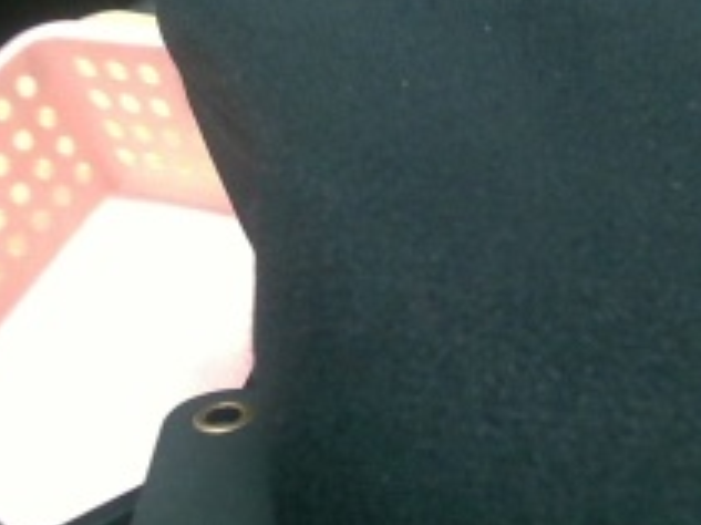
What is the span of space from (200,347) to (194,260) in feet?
0.154

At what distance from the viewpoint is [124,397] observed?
28.6 cm

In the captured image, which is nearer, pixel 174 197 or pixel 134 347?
pixel 134 347

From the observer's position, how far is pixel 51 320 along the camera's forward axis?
12.53 inches

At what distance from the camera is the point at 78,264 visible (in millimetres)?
337

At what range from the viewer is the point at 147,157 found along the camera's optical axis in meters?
0.344

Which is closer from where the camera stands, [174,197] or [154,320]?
[154,320]

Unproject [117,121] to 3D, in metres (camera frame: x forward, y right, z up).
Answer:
(0.333, -0.101, 0.062)

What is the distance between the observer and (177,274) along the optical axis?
32.2 cm

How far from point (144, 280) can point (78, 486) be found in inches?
3.58

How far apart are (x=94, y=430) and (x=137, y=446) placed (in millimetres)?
20

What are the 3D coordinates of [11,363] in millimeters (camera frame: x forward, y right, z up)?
(307, -133, -40)

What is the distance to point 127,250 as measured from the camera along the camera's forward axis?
337 mm

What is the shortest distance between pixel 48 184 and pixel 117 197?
3.6cm

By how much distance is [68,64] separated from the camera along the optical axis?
0.317m

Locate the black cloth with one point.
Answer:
[579,264]

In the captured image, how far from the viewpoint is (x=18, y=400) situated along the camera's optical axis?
294 mm
